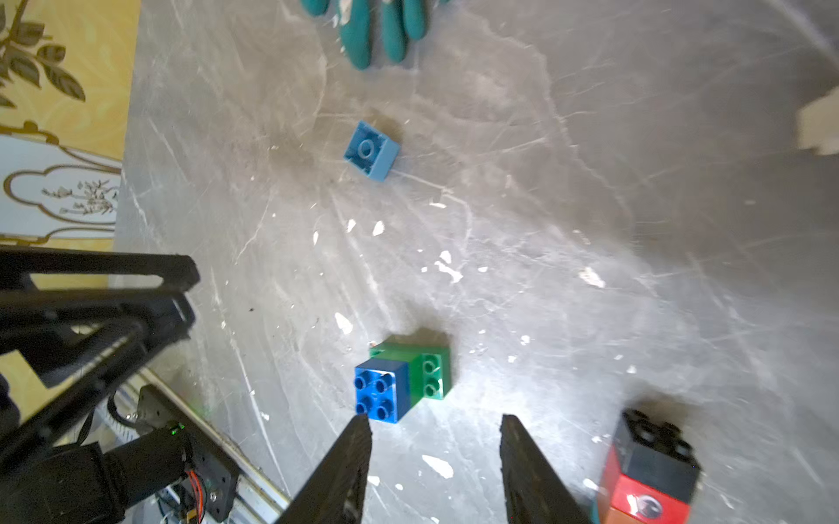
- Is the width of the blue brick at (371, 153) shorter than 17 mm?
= No.
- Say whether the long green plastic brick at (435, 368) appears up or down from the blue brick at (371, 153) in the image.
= down
